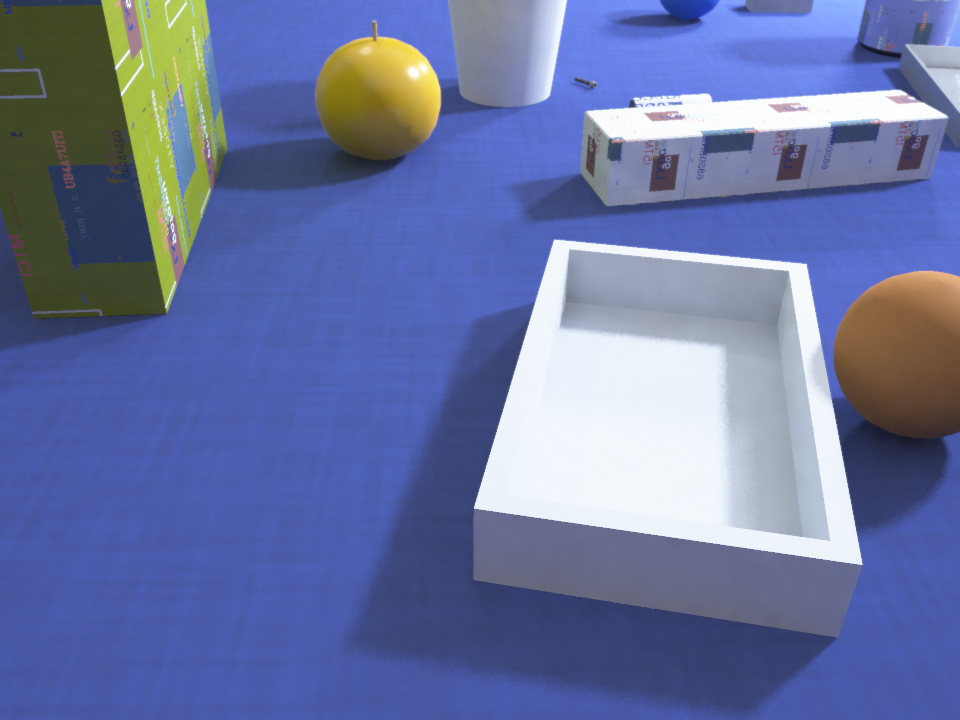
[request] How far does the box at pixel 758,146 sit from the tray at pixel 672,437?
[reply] Approx. 22.4 centimeters
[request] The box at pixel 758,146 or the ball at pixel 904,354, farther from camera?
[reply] The box
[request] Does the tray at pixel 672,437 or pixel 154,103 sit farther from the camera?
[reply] Pixel 154,103
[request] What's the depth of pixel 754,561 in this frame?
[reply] Approx. 24.5 centimeters
